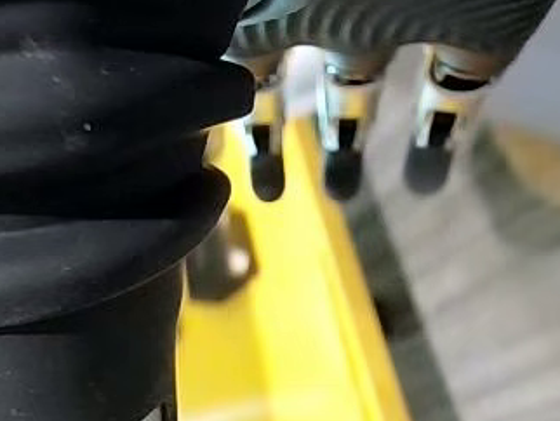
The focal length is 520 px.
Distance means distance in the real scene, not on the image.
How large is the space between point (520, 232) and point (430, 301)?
149 mm

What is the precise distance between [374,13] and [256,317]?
596 mm

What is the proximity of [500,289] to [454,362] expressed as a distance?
4.42 inches

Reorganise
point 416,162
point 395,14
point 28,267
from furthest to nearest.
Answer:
point 416,162 > point 395,14 > point 28,267

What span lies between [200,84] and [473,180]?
0.693m

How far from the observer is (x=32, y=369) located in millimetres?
55

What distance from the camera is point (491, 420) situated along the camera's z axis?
63.1 cm

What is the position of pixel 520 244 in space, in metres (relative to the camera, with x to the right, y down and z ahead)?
(0.292, 0.043, 0.642)

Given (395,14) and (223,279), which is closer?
(395,14)

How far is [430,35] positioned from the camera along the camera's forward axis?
3.87 inches

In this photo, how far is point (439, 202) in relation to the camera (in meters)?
0.729

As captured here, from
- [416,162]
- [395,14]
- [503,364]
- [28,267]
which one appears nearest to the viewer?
[28,267]

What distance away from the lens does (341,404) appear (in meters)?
0.551

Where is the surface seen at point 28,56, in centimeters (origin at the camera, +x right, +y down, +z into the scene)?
(-2.2, -1.3, 4.6)

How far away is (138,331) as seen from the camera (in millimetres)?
61

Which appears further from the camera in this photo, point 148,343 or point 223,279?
point 223,279

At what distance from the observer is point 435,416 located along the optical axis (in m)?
0.683

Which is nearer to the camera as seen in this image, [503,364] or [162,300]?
[162,300]

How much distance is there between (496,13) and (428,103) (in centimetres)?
4.7

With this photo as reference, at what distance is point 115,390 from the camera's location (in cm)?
6.2

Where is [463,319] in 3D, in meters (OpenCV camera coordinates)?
(0.238, 0.142, 0.677)

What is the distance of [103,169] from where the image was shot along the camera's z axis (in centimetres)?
5.1

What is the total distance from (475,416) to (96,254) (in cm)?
69.6
